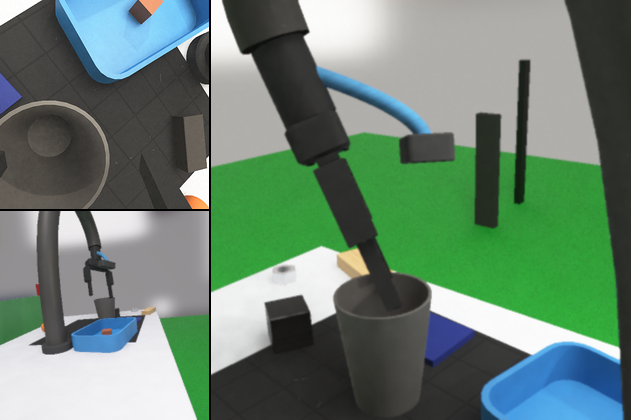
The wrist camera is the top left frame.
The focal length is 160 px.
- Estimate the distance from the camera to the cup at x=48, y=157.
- ~0.210 m
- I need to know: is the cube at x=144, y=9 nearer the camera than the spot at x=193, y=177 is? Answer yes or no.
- Yes
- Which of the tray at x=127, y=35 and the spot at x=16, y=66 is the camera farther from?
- The tray at x=127, y=35
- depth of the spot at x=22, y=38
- ~0.206 m
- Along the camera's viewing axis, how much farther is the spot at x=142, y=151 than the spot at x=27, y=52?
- ~0.056 m
